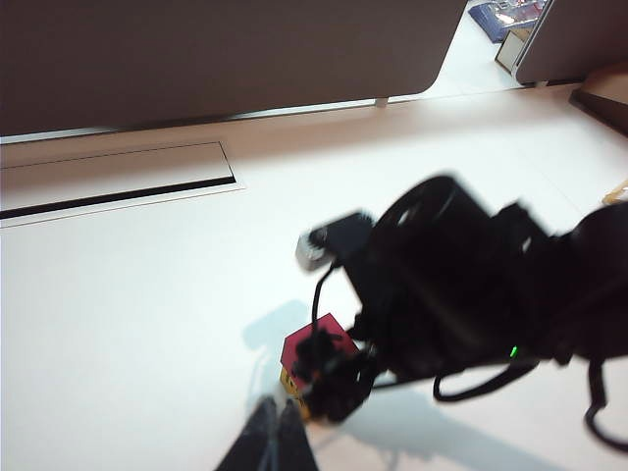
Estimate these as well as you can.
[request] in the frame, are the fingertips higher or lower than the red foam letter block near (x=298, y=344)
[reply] lower
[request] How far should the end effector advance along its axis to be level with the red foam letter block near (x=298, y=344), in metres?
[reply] 0.220 metres
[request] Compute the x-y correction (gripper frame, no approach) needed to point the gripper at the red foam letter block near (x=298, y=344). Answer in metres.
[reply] left by 0.013 metres, then down by 0.183 metres
